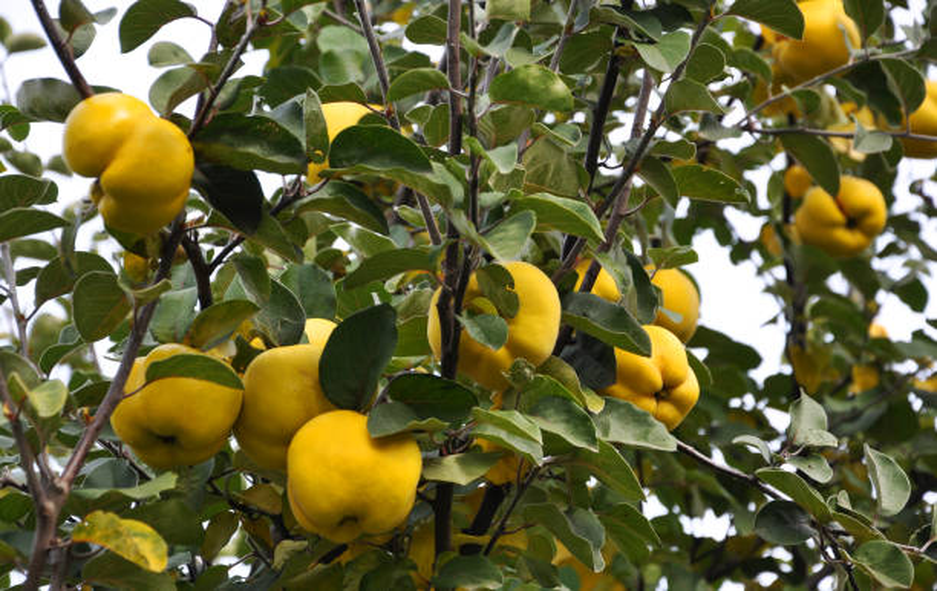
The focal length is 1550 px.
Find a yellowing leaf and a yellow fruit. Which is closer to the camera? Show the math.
Yellowing leaf: pixel (124, 539), depth ≈ 94.1 cm
Yellow fruit: pixel (282, 397), depth ≈ 104.6 cm
Compare the depths: 94.1 < 104.6
Closer to the camera: yellowing leaf
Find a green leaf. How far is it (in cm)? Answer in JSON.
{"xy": [250, 144], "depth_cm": 98.2}
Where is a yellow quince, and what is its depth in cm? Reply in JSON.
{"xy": [129, 161], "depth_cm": 91.7}
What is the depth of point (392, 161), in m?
1.000
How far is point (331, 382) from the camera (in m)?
1.042
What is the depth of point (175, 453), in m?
1.050
